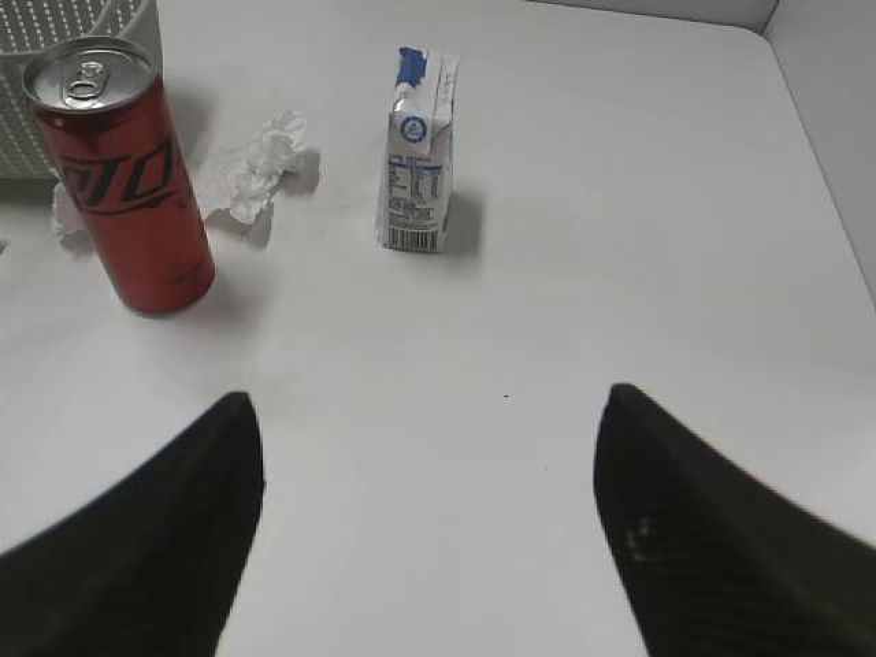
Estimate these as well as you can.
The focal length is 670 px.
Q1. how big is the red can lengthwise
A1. Approx. 142 mm

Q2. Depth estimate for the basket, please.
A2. Approx. 504 mm

